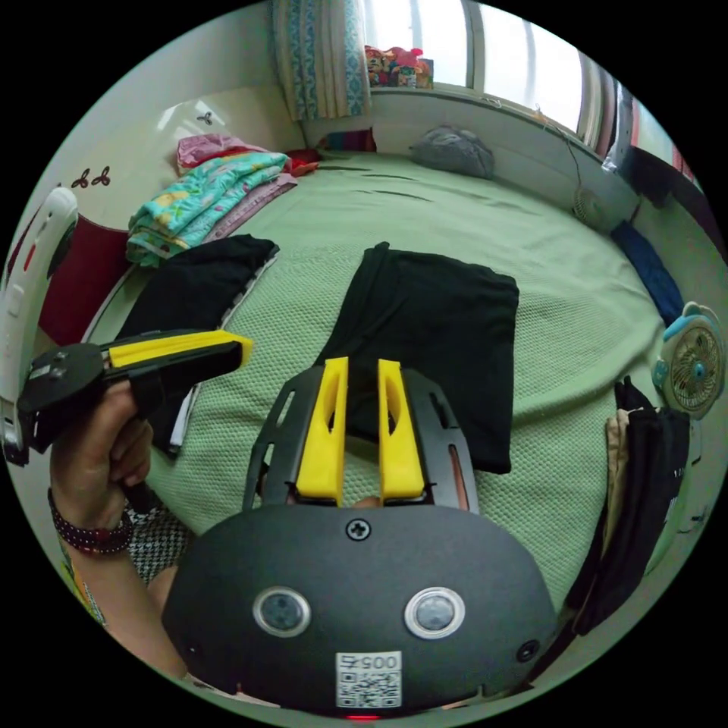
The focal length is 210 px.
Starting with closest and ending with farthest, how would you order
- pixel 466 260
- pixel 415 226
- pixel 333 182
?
pixel 466 260 → pixel 415 226 → pixel 333 182

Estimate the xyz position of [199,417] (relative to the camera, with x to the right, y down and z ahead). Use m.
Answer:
(-0.254, 0.071, 0.258)

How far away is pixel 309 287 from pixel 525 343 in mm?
375

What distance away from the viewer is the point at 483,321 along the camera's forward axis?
0.280 meters

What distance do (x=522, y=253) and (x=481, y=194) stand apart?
45.9 cm

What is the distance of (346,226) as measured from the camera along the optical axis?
1.440 feet

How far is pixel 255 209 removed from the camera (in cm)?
54.3

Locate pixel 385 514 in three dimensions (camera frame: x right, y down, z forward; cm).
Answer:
(0.5, 3.8, 4.9)

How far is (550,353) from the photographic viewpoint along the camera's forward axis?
27.6 centimetres

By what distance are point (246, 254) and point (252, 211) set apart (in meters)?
0.410

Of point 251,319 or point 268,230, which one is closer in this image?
point 251,319

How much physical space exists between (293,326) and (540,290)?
0.474 meters

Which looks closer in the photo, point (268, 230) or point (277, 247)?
point (277, 247)

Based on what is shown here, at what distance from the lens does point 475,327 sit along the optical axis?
0.278 metres

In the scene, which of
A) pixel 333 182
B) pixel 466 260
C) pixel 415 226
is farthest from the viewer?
pixel 333 182

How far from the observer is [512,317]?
0.279 m

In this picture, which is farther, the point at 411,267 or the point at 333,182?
the point at 333,182

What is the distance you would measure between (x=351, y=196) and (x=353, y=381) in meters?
0.634

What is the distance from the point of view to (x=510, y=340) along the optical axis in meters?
0.271

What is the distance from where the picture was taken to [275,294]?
334 mm

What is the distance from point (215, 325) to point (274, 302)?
0.105 m

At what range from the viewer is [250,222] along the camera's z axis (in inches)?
20.57

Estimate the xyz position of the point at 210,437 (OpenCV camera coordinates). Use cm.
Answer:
(-22.4, 9.6, 24.7)
